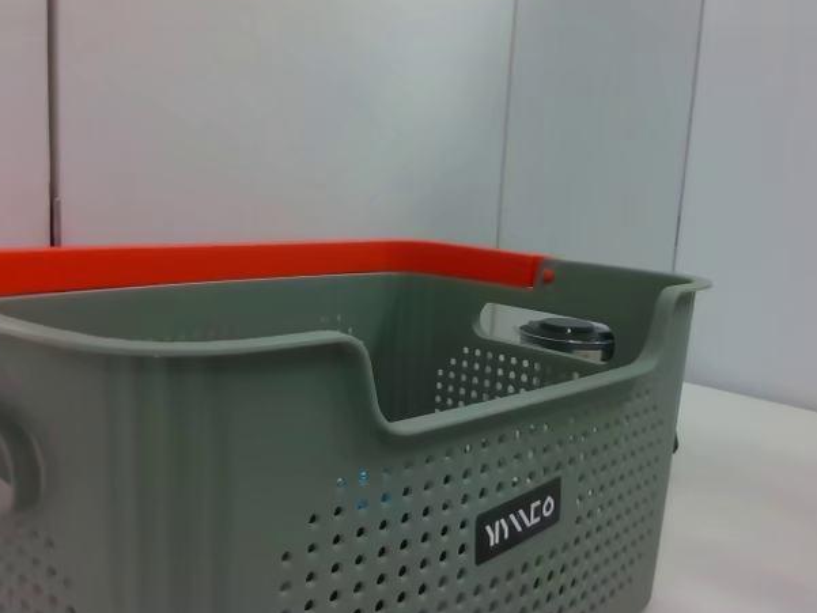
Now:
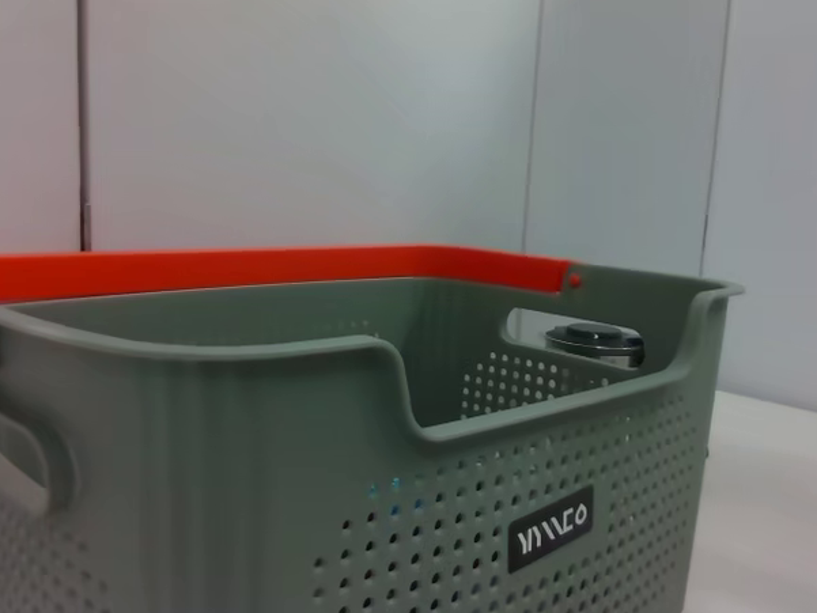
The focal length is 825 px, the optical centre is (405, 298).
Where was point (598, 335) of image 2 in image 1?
[571, 329]
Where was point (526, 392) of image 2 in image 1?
[499, 386]
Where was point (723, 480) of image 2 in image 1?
[693, 472]
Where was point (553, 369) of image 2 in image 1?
[525, 363]
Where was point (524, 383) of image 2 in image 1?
[496, 378]
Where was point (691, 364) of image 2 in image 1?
[658, 358]
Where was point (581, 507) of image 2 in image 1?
[548, 499]
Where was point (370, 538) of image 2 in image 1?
[337, 532]
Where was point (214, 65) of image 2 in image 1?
[185, 59]
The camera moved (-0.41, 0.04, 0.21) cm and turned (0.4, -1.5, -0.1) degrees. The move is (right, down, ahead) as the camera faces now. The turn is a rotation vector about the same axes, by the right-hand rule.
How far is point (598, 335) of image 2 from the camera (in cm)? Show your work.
Match in image 1: (571, 329)
Lens distortion: small
Without the rotation = (571, 329) rotated by (-0.4, 1.5, 0.1) degrees = (594, 335)
Disparity in x = 594 - 598 = -4 px, too small to triangulate
Estimated depth: about 69.9 cm
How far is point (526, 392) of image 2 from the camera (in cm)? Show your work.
Match in image 1: (499, 386)
Lens distortion: small
Without the rotation = (499, 386) rotated by (-0.4, 1.5, 0.1) degrees = (521, 392)
Disparity in x = 521 - 526 = -5 px, too small to triangulate
Estimated depth: about 57.8 cm
